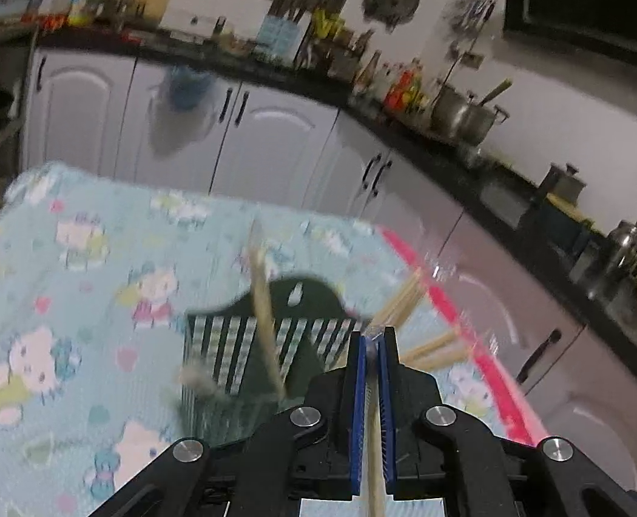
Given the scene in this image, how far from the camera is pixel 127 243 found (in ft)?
1.618

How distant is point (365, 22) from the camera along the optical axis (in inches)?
66.46

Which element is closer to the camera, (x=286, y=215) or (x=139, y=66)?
(x=286, y=215)

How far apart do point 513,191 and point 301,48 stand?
4.201ft

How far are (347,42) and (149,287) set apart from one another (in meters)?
1.702

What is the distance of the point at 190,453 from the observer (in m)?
0.066

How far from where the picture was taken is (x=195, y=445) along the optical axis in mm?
69

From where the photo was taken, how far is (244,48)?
1.474m

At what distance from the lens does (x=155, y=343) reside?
376 millimetres

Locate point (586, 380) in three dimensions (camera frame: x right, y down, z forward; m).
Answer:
(0.442, 0.211, 0.485)

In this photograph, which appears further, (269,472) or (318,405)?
(318,405)

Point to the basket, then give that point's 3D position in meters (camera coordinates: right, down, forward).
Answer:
(246, 350), at (-0.062, 0.077, 0.307)

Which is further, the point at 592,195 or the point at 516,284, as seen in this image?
the point at 592,195

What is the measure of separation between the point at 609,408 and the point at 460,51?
173.9cm

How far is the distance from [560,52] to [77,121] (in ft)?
6.105

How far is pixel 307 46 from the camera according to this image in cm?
166.6

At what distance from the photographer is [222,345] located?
11.89 inches

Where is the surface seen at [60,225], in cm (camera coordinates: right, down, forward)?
(-38.8, -4.8, 45.9)
